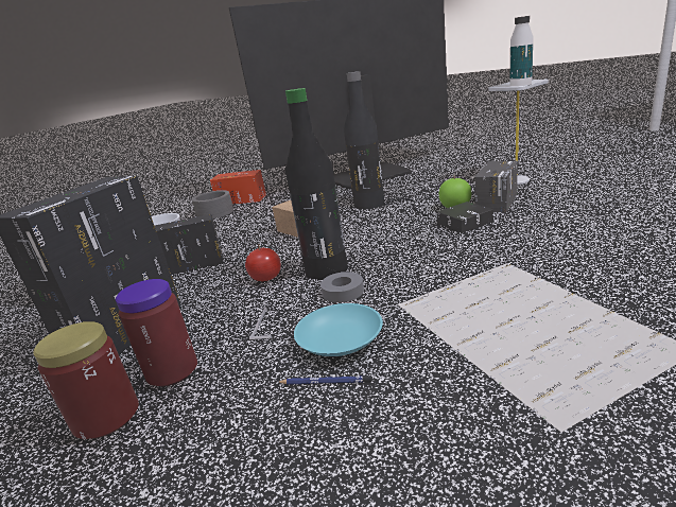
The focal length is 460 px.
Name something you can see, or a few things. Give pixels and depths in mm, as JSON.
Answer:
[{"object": "bottle", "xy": [313, 195], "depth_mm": 717}, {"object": "jar", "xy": [156, 332], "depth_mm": 536}, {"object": "box", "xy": [465, 216], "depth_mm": 873}]

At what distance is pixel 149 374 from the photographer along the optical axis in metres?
0.559

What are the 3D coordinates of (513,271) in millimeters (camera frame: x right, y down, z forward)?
(278, 27, 704)

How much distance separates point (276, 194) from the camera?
4.349ft

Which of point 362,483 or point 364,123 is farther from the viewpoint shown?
point 364,123

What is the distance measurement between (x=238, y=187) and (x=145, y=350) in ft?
2.582

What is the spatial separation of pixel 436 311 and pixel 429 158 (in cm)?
94.5

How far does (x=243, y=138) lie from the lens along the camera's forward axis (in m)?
2.456

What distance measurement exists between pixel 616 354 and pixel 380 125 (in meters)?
0.994

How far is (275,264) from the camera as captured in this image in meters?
0.783

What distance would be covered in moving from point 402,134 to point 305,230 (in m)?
0.752

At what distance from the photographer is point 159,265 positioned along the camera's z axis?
2.370 ft

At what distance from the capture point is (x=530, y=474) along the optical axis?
37.4cm

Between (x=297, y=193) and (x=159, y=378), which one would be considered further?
(x=297, y=193)

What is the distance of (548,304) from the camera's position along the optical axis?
1.977 ft

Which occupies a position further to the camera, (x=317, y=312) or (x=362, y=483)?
(x=317, y=312)

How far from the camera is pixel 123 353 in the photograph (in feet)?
2.149

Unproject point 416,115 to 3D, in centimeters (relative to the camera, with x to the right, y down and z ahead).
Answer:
(23.9, -41.9, 137.8)
